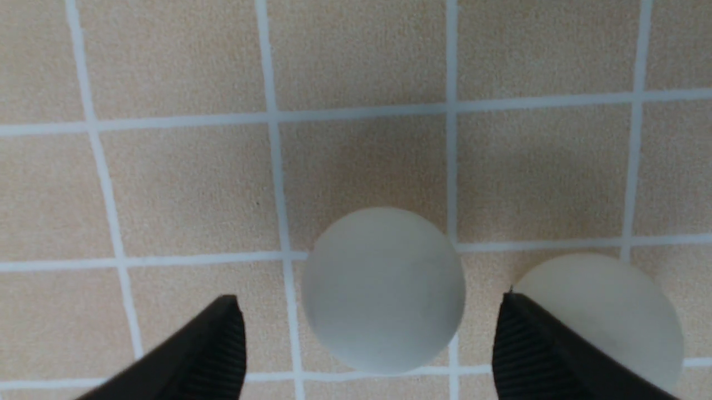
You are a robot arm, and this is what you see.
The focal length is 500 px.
Question: Would pixel x=243, y=260 be farther from the viewpoint than pixel x=408, y=346?
Answer: yes

Question: Checking: how far is pixel x=608, y=124 from my camera right now?
Answer: ~5.2 inches

Question: Can you tell how far pixel x=426, y=89 is from the camera?
Answer: ~5.2 inches

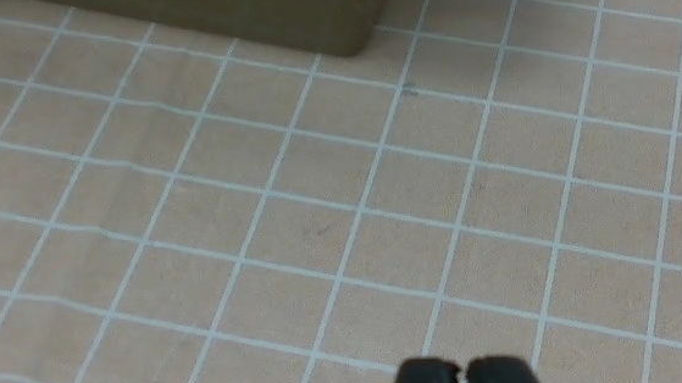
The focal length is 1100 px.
Question: Checking: how far is pixel x=127, y=16 from my camera right now?
Answer: ~24.3 inches

Question: Can you tell how far pixel x=365, y=148 is from the camera?
Answer: ~21.8 inches

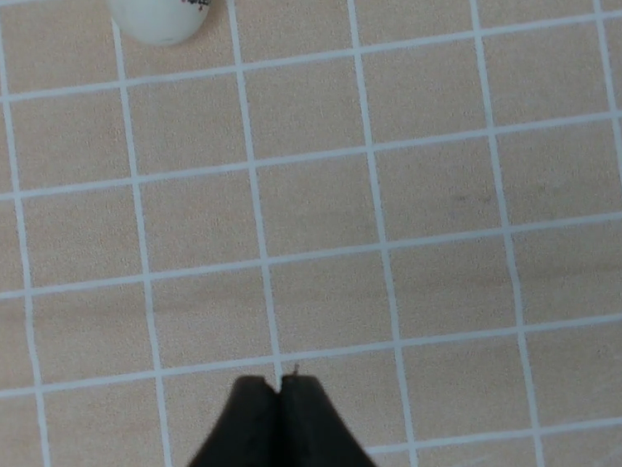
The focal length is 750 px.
Question: Checking: how far is pixel x=306, y=455 from my camera right now?
Answer: ~3.5 inches

Question: Can you tell how far pixel x=505, y=12 is from the camera?
Answer: ~12.1 inches

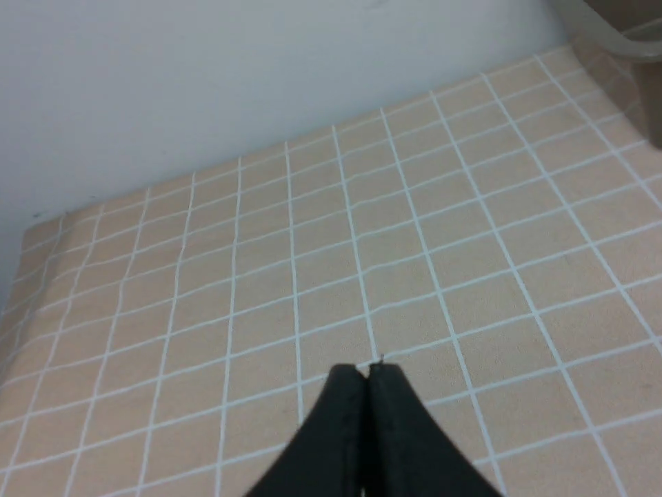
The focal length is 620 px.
Question: Checking: how far is pixel x=12, y=334 from my camera right now?
Answer: ~20.1 inches

Question: Can you tell how far pixel x=502, y=117 is from the camera?
Answer: ~20.3 inches

